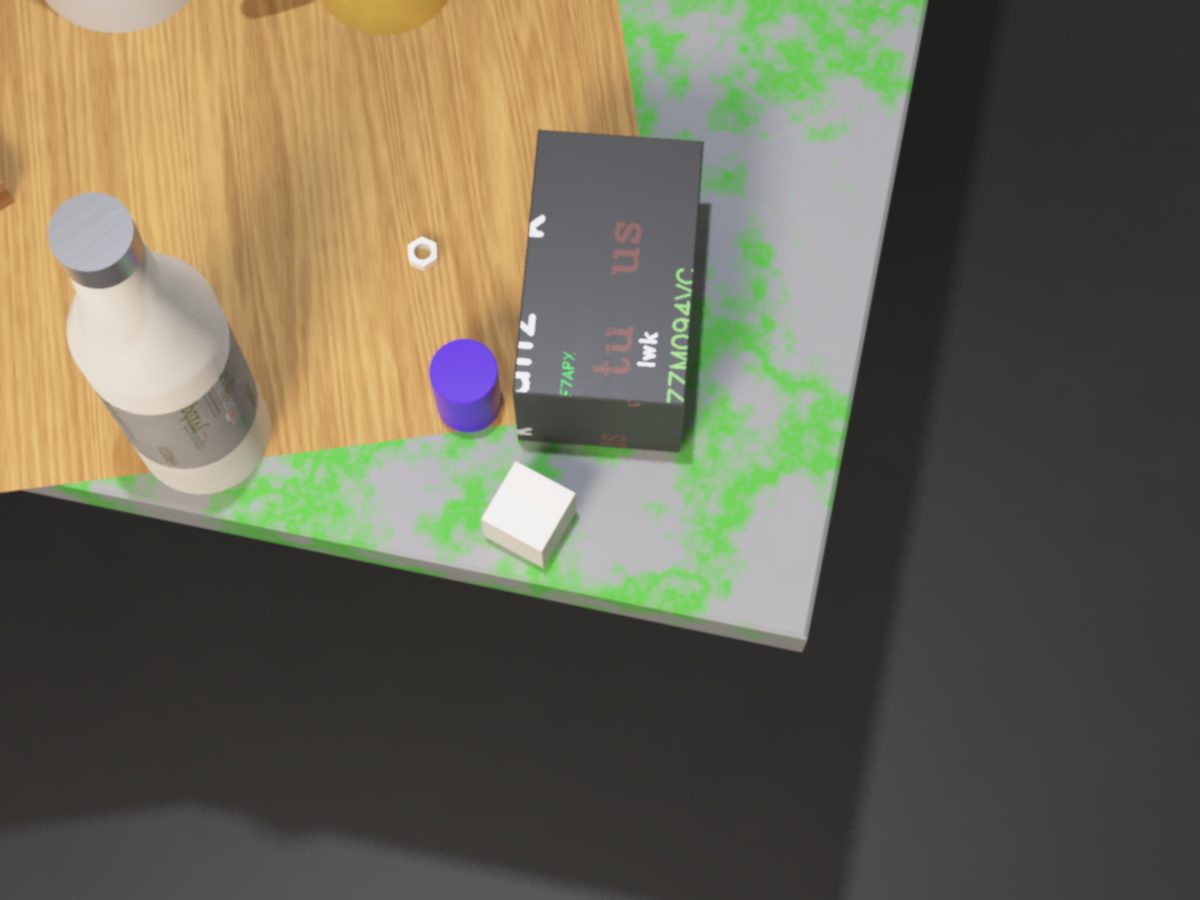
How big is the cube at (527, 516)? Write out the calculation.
Real span ≈ 3.5 cm
Edge pixels: (509, 549), (549, 479)
Apparent span = √((549 - 509)² + (549 - 479)²) = 81 px
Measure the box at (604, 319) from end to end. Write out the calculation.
Real span ≈ 13.7 cm
Edge pixels: (595, 445), (618, 135)
Apparent span = √((618 - 595)² + (445 - 135)²) = 311 px
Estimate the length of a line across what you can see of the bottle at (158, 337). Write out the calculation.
Real span ≈ 5.8 cm
Edge pixels: (90, 383), (216, 299)
Apparent span = √((216 - 90)² + (383 - 299)²) = 151 px
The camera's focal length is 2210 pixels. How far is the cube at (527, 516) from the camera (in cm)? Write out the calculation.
Depth = focal length · real span / apparent span = 2210 · 3.5 / 81 = 95.5 cm
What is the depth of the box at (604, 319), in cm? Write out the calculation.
Depth = focal length · real span / apparent span = 2210 · 13.7 / 311 = 97.4 cm
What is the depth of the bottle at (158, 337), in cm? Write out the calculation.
Depth = focal length · real span / apparent span = 2210 · 5.8 / 151 = 84.9 cm
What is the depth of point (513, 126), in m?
1.040
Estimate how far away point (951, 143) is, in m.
1.738
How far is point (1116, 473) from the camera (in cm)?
165.9
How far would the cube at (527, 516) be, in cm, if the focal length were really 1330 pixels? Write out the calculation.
Depth = focal length · real span / apparent span = 1330 · 3.5 / 81 = 57.5 cm
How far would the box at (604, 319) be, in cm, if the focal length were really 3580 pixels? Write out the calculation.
Depth = focal length · real span / apparent span = 3580 · 13.7 / 311 = 157.7 cm
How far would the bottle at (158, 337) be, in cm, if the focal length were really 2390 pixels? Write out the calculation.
Depth = focal length · real span / apparent span = 2390 · 5.8 / 151 = 91.8 cm
